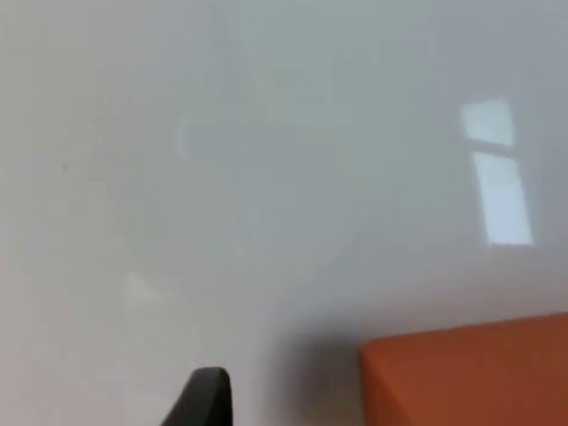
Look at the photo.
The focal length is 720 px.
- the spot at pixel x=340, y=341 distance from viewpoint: 0.147 m
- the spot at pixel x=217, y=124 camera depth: 0.141 m
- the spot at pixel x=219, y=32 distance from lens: 0.139 m
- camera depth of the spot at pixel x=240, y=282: 0.143 m
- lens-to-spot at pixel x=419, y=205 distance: 0.146 m
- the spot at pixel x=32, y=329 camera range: 0.140 m
